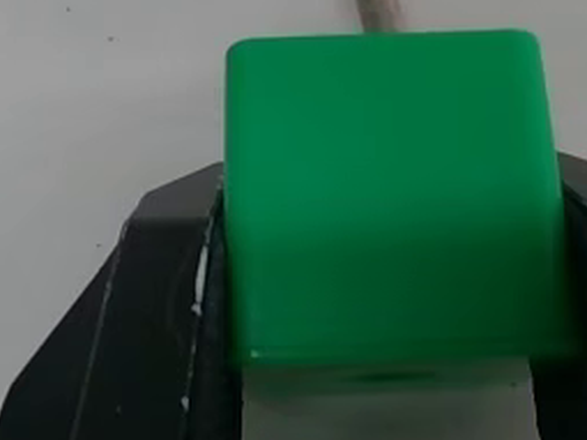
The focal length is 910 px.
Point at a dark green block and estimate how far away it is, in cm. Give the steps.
Location: (392, 194)
Edge pixels: (381, 35), (406, 372)
Apparent size = sqrt((406 - 381)^2 + (372 - 35)^2) = 338 px
Physical size ≈ 2.9 cm
Depth = focal length * physical size / apparent size = 910 * 2.9 / 338 = 7.8 cm
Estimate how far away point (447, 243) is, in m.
0.073
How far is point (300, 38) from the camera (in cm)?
8.0
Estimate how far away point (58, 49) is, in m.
0.110
